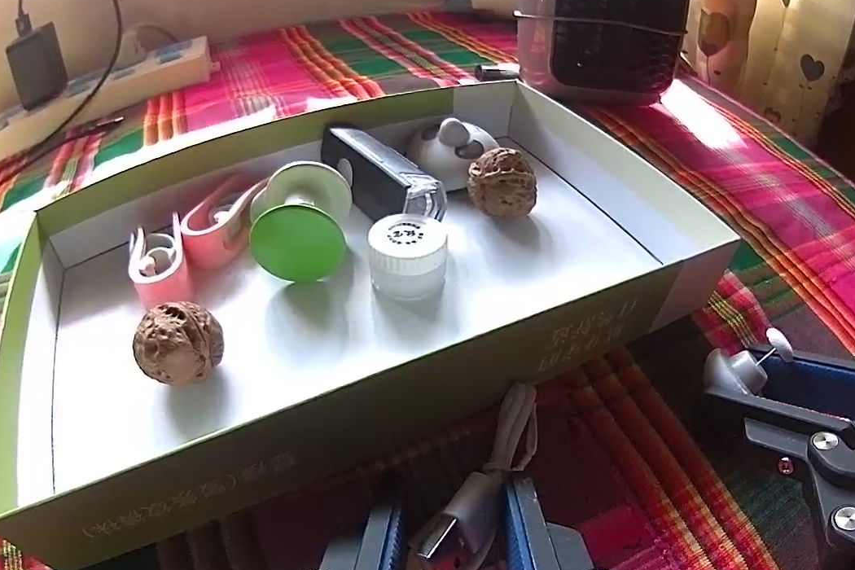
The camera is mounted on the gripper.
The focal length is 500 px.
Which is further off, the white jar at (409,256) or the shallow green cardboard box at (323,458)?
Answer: the white jar
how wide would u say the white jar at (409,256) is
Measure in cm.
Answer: 2.6 cm
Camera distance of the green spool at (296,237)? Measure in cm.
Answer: 15.8 cm
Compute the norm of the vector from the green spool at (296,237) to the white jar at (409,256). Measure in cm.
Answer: 3.9 cm
